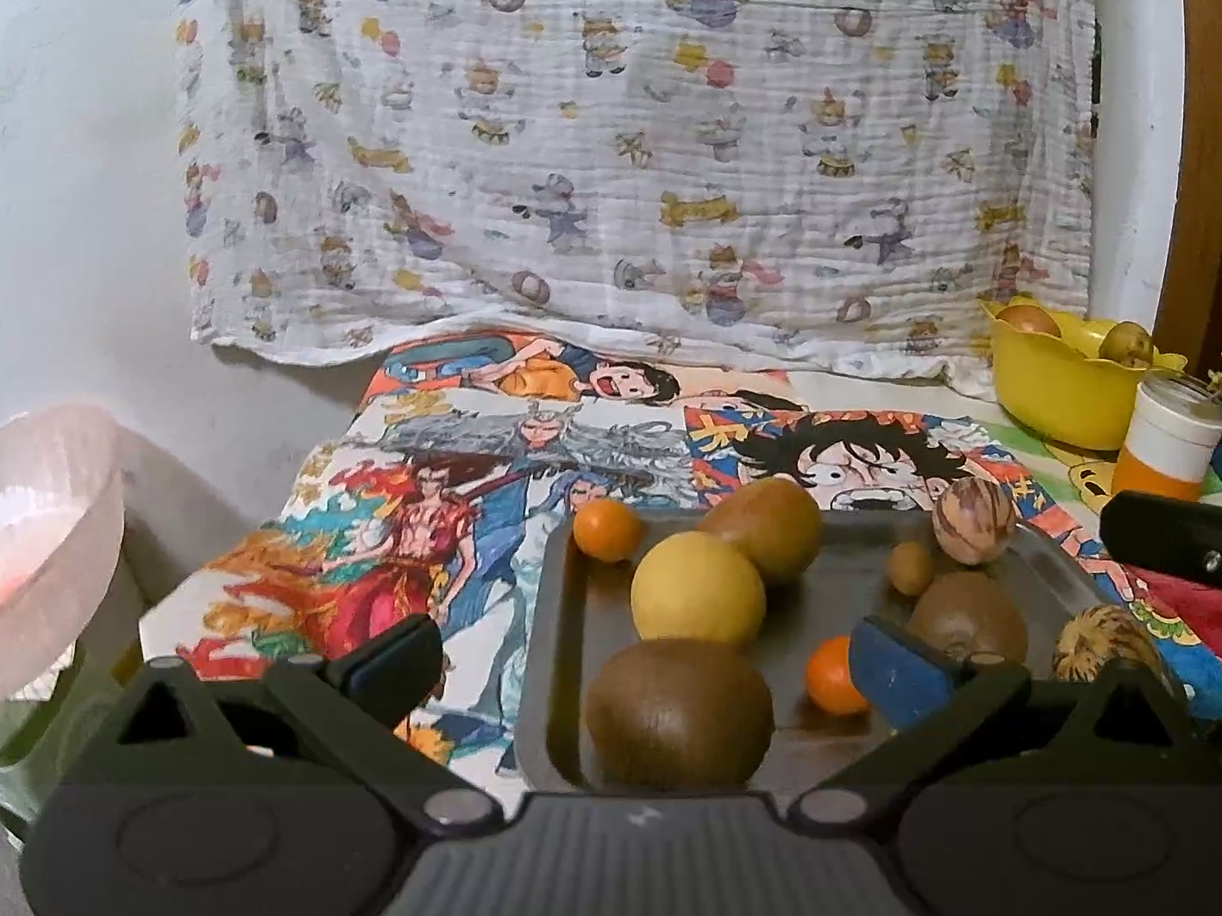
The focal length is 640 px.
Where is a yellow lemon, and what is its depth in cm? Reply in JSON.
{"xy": [697, 590], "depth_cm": 25.0}
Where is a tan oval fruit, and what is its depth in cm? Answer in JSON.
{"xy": [770, 528], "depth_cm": 29.7}
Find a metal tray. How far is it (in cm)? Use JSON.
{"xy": [559, 610], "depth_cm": 27.8}
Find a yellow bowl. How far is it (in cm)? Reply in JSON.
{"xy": [1063, 394], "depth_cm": 46.2}
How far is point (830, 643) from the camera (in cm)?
24.6
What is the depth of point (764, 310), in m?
0.592
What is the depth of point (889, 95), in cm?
49.1
